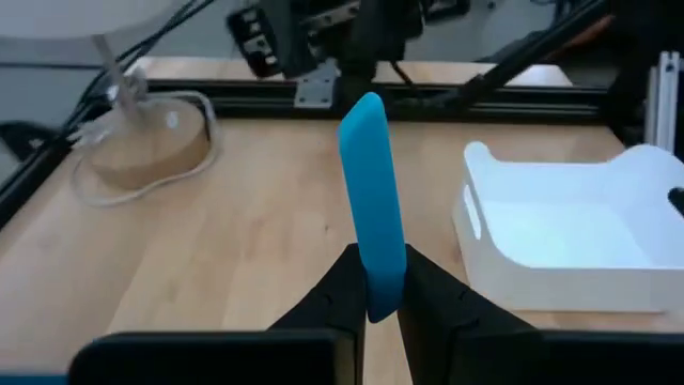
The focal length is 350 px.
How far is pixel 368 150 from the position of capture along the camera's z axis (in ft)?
0.26

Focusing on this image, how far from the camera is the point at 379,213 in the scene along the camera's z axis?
8.4 cm

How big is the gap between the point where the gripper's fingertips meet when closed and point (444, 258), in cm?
24.2

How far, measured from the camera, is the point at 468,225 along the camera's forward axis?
305mm

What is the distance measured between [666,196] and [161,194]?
503 mm

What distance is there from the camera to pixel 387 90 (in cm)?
49.6

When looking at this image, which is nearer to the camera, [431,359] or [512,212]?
[431,359]

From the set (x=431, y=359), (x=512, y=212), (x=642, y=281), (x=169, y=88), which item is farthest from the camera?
(x=169, y=88)

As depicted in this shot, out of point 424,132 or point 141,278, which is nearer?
point 141,278

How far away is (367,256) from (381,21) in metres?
0.19

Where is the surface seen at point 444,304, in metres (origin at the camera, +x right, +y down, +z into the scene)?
(0.019, 0.021, 0.067)

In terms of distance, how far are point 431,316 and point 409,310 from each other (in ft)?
0.05

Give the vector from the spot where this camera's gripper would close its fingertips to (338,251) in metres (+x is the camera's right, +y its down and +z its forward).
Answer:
(-0.017, 0.035, 0.228)

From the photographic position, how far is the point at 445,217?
366mm

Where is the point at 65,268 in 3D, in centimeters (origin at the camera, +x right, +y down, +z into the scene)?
(-26.4, 6.9, 32.3)

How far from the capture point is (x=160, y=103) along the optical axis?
446 millimetres

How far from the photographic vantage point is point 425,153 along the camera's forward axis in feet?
1.44

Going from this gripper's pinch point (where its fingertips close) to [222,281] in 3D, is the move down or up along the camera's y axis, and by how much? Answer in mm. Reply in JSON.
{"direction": "down", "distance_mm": 59}

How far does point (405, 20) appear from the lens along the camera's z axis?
24.4 cm

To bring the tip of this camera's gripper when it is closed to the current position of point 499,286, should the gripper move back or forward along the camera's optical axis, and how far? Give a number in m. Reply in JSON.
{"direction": "forward", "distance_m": 0.157}

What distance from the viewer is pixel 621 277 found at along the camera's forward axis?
0.25 metres

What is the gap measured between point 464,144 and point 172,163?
14.07 inches

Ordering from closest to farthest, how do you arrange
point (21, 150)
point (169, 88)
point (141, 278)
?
point (141, 278) < point (21, 150) < point (169, 88)

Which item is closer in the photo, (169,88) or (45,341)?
(45,341)

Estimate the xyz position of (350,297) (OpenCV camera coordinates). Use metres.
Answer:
(0.001, 0.021, 0.070)

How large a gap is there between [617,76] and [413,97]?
0.870 ft

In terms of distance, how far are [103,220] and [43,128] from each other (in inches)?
6.50
